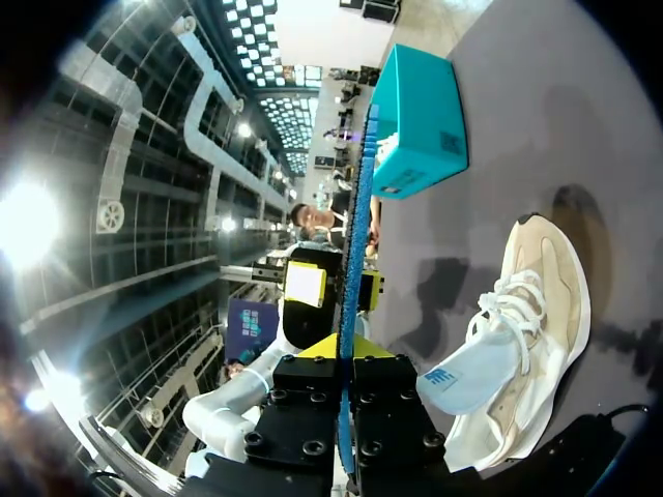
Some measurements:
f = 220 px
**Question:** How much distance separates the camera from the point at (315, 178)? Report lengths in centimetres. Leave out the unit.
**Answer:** 674.3

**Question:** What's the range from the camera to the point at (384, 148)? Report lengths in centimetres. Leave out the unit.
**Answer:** 48.5

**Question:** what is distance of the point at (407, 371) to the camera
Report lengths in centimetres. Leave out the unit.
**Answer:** 7.6

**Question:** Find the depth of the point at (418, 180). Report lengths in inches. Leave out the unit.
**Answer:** 18.0

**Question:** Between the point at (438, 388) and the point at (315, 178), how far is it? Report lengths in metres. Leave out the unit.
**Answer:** 7.187

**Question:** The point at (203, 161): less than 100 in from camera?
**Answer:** No

